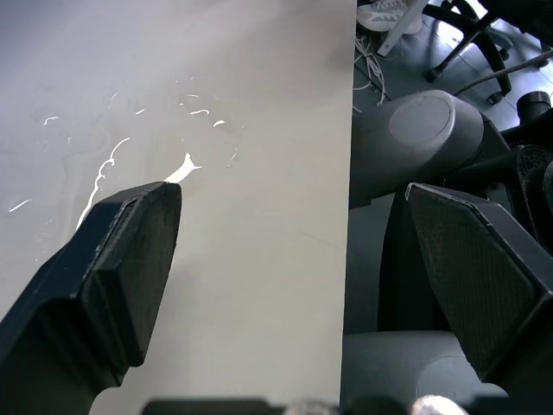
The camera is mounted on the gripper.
[request] Which lies at a shorter distance from the camera: the spot at pixel 173,79 or the spot at pixel 47,130?
[reply] The spot at pixel 47,130 is closest.
[request] Which one's further back, the spot at pixel 304,215 or the spot at pixel 53,238?
[reply] It would be the spot at pixel 304,215.
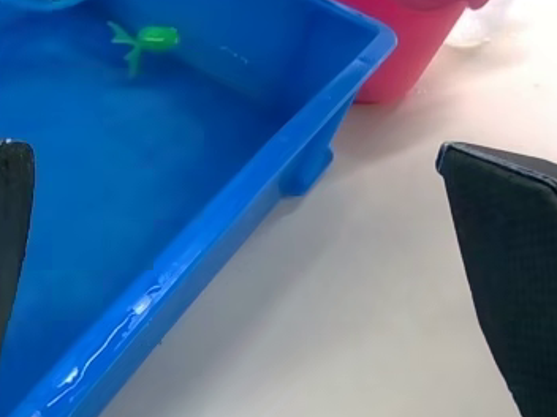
[request] Which lies at a shorter distance from the camera: the spot at pixel 212,362 or the spot at pixel 173,38?
[reply] The spot at pixel 212,362 is closest.
[request] Which one's further back, the spot at pixel 239,304 or the spot at pixel 116,411?
[reply] It would be the spot at pixel 239,304.
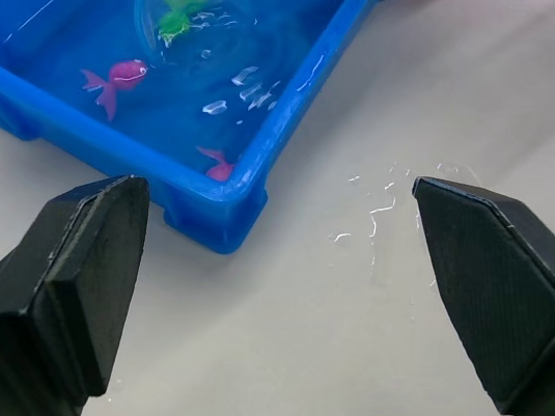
[request] Which lies at a shorter distance from the camera: the spot at pixel 506,146 or the spot at pixel 528,249?
[reply] The spot at pixel 528,249 is closest.
[request] Which one's further back, the spot at pixel 543,96 or the spot at pixel 287,308?
[reply] It would be the spot at pixel 543,96.
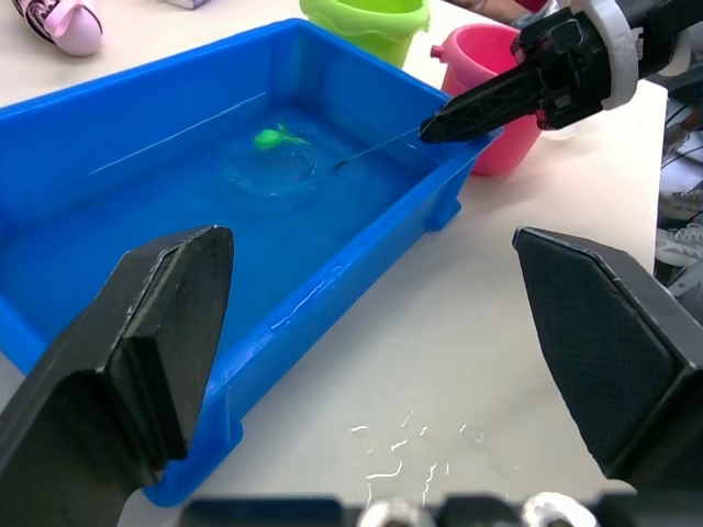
[request] Which lies at a shorter distance from the camera: the spot at pixel 327,15 or the spot at pixel 560,338?
[reply] The spot at pixel 560,338 is closest.
[request] Which one's further back, the spot at pixel 233,480 or the spot at pixel 640,42?
[reply] It would be the spot at pixel 640,42.
